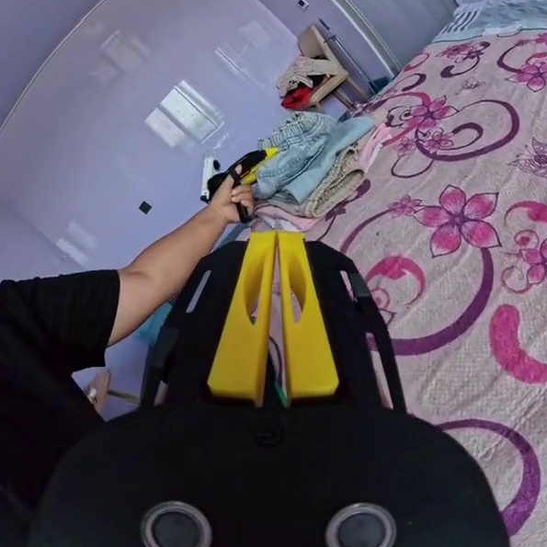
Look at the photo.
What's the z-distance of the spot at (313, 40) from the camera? 1512mm
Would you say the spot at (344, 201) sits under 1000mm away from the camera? Yep
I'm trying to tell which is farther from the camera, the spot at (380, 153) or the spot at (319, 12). The spot at (319, 12)
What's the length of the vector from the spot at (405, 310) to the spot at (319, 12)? 2174mm
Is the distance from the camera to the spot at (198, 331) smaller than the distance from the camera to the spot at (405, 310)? Yep
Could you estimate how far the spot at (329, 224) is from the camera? 445mm
